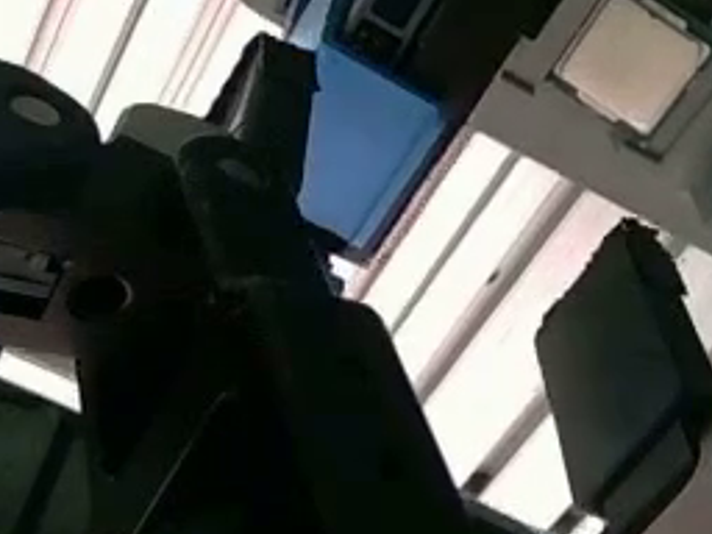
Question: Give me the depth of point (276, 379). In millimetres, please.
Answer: Approximately 84mm

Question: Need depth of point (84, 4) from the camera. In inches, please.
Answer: Approximately 12.7in

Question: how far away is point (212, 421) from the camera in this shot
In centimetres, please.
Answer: Approximately 9.1cm

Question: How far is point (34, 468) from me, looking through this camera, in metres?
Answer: Approximately 1.497m

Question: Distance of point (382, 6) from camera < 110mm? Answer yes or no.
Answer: No

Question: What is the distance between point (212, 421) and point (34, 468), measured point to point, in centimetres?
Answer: Approximately 149.0cm

